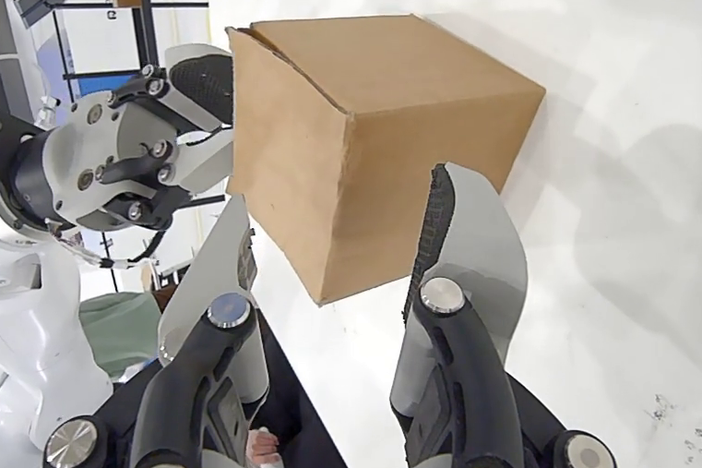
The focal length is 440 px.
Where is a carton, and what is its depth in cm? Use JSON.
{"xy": [370, 126], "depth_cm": 12.5}
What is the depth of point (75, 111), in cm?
25.0
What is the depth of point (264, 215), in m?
0.182
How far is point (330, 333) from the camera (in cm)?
38.5
